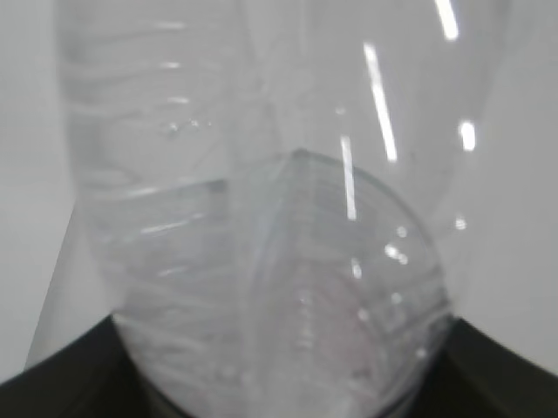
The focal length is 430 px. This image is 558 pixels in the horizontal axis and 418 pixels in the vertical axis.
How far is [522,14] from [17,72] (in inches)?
17.76

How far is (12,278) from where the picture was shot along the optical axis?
1.316 feet

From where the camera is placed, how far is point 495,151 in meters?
0.358

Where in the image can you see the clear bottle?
(288, 260)

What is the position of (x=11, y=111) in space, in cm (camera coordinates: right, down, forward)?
(-24.5, -7.5, 39.2)

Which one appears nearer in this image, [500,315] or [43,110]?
[500,315]

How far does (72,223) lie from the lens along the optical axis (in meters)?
0.480

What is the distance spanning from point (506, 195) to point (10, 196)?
43.5 cm

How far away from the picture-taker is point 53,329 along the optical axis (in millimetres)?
450

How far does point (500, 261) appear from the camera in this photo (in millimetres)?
354

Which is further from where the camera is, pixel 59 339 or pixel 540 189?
pixel 59 339

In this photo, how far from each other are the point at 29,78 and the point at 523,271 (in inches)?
18.62

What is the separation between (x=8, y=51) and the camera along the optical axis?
0.385m

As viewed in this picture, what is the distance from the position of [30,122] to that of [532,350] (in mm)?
488

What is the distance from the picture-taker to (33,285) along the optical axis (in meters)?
0.430

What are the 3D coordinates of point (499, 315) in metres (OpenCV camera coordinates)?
(0.178, 0.100, 0.352)

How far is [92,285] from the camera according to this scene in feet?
1.523
